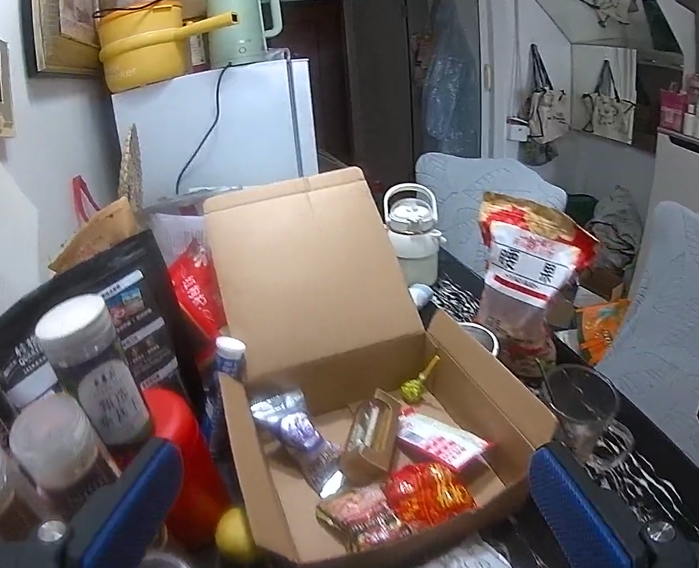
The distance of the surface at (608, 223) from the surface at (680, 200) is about 54 cm.
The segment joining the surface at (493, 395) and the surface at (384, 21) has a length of 345 cm.
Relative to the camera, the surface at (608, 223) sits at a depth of 187 cm.
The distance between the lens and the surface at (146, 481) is 8 cm.
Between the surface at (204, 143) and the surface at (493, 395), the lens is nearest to the surface at (493, 395).
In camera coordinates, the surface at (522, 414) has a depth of 36 cm.
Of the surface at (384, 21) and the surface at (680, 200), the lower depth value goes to the surface at (680, 200).
